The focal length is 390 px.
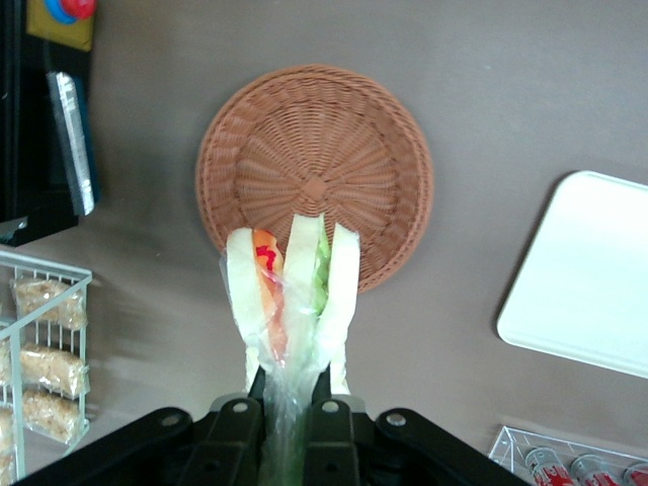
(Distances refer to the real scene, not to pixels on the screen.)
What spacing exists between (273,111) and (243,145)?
0.192 feet

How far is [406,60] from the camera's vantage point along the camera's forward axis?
1.578 feet

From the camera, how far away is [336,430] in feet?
0.333

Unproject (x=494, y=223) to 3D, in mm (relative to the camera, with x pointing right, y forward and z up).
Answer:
(231, 539, 34)

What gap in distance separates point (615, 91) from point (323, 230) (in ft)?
1.674

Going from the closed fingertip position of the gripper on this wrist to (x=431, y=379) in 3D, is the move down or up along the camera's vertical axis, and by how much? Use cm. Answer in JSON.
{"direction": "down", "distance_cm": 15.7}

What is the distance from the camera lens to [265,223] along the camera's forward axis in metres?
0.547

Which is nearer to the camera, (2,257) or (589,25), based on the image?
(589,25)

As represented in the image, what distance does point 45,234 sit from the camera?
488mm

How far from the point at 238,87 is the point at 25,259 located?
0.421m

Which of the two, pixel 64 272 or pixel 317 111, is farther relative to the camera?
pixel 64 272

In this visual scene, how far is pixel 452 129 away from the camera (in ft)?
1.651

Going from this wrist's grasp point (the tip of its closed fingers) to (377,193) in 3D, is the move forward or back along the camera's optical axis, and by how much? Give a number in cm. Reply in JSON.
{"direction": "forward", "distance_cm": 35.9}

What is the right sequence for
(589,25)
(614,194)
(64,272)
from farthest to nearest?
1. (64,272)
2. (614,194)
3. (589,25)

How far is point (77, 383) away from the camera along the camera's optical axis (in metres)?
0.602

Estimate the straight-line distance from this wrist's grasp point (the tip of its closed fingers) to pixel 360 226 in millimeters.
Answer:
388

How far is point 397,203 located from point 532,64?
23.1cm

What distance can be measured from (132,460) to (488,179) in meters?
0.522

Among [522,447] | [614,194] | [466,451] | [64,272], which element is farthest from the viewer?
[522,447]

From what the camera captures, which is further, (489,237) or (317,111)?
(489,237)

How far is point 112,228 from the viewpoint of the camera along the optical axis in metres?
0.576

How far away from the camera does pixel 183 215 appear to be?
22.16 inches

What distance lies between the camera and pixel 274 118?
50.1 centimetres

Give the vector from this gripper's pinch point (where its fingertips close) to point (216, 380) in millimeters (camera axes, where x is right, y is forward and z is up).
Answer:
(-172, 487, -167)

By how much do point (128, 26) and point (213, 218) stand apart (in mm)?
260

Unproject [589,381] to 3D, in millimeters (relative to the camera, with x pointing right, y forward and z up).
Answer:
(411, 609, -208)

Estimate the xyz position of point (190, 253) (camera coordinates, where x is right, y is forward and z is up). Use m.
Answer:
(-0.202, 0.582, -0.008)
